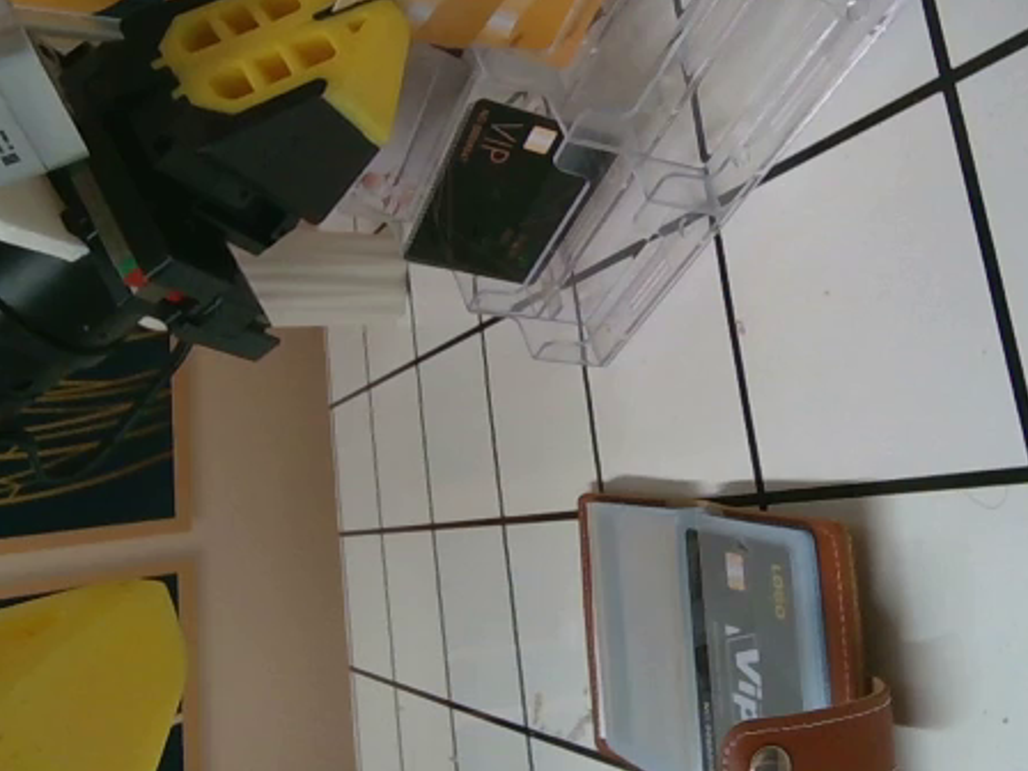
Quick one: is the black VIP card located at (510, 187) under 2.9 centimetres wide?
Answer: no
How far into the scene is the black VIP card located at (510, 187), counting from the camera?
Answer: 12.8 inches
